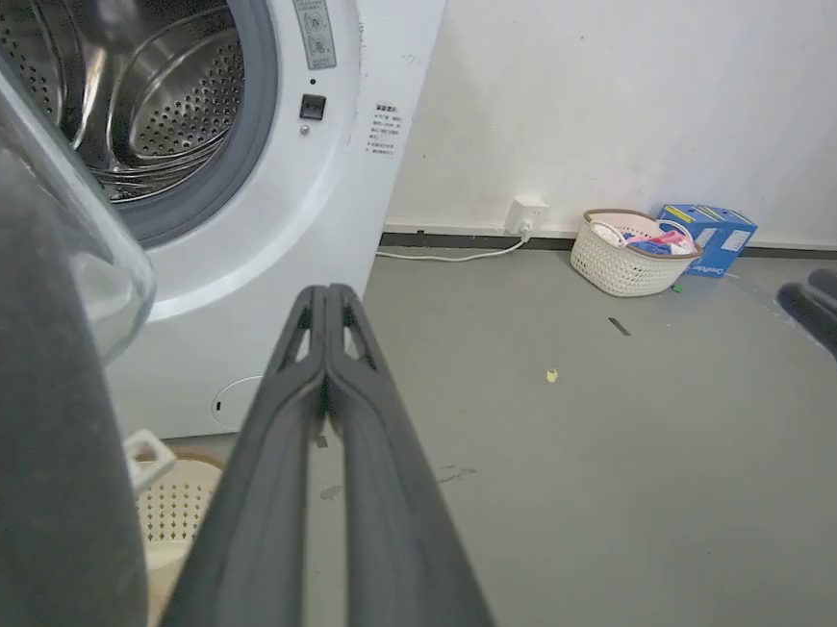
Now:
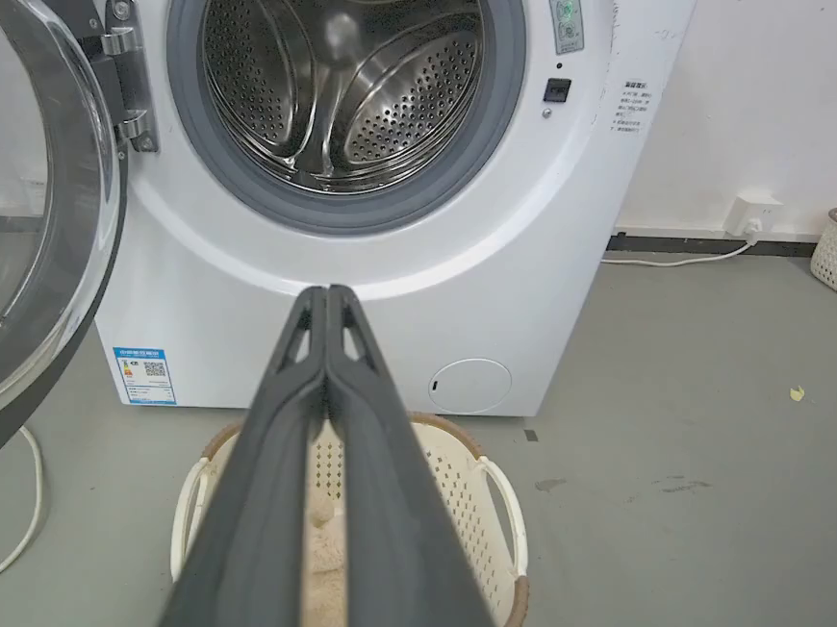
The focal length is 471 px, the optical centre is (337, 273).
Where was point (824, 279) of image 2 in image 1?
[580, 270]
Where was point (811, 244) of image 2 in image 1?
[571, 240]
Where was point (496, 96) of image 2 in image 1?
[250, 108]
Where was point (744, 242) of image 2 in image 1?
[519, 239]
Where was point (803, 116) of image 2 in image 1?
[565, 132]
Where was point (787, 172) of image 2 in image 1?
[553, 179]
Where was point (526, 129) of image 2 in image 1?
[285, 145]
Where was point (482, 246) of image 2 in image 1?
[251, 263]
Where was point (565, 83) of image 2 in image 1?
[320, 100]
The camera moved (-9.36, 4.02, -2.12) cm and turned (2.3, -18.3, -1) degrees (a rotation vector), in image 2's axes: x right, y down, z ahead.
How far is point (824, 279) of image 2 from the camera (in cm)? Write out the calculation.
Match in image 1: (580, 270)
Lens distortion: too large to triangulate
Depth by eye ≈ 102.9 cm
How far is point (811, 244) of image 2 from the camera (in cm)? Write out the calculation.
Match in image 1: (571, 240)
Lens distortion: too large to triangulate
Depth by eye ≈ 111.2 cm
